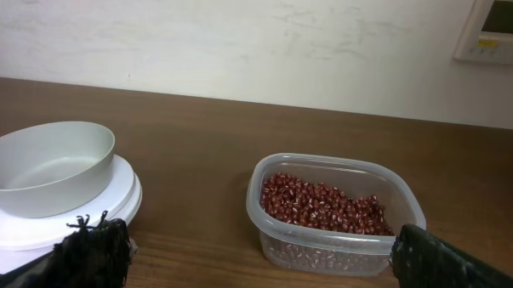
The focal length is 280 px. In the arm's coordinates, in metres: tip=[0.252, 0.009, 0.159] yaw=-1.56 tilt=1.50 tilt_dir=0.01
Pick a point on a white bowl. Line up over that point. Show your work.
White bowl: at (53, 155)
Spot straight below the gripper: below the picture
Offset right in the picture ≈ -0.240 m
Offset up in the picture ≈ 0.198 m
Picture right, in the arm's axes = (cos(yaw), sin(yaw)) = (cos(-1.56), sin(-1.56)) = (0.011, -1.000)
Picture up, in the arm's axes = (-sin(yaw), cos(yaw)) = (1.000, 0.011)
Move = offset right * picture right + offset up * picture up = -0.240 * (0.011, -1.000) + 0.198 * (1.000, 0.011) = (0.195, 0.242) m
New position = tip + move = (0.252, 0.009) + (0.195, 0.242) = (0.447, 0.251) m
Length of the move = sqrt(0.195^2 + 0.242^2) = 0.311 m
Lined up to begin with (within 0.02 m)? 0.311 >= 0.02, so no
